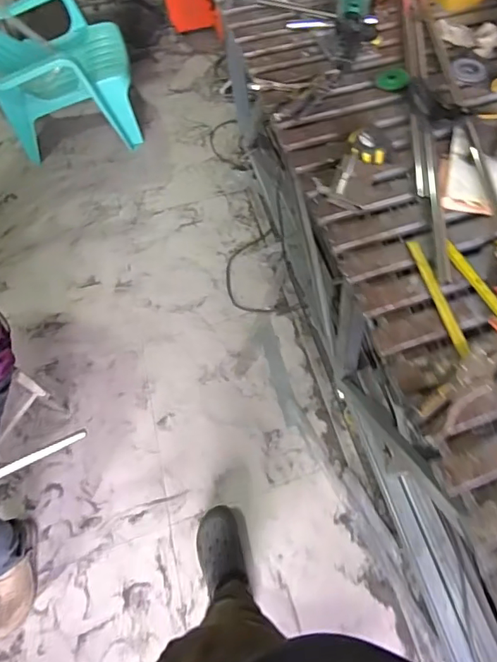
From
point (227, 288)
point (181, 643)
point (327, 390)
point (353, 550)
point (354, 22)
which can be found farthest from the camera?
point (227, 288)

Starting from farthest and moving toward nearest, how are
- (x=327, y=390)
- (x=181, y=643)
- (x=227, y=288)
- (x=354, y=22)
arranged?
1. (x=227, y=288)
2. (x=327, y=390)
3. (x=354, y=22)
4. (x=181, y=643)

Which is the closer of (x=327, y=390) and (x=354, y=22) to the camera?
(x=354, y=22)

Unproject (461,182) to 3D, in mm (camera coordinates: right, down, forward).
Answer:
(440, -306, 927)

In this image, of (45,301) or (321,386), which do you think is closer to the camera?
(321,386)

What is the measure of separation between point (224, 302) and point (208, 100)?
1155 mm

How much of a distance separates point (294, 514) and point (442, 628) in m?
0.466

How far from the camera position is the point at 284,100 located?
109.3cm

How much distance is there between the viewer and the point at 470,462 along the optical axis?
29.28 inches

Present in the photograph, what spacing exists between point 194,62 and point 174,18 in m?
0.234

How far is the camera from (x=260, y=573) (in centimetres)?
150.0

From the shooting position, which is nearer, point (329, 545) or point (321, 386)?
point (329, 545)

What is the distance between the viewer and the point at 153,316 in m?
1.871

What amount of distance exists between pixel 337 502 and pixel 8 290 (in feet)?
4.670

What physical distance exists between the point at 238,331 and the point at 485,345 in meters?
1.084

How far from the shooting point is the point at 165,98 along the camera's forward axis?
7.785 ft

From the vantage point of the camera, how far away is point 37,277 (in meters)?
2.012

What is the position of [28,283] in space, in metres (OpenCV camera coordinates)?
(-0.833, -0.210, 2.007)

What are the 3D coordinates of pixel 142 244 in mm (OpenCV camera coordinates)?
(-418, -371, 2019)

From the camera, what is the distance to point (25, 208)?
85.76 inches

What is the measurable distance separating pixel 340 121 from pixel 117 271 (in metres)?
1.180

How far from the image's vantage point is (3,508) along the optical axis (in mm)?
1667

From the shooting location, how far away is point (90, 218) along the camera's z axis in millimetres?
2126
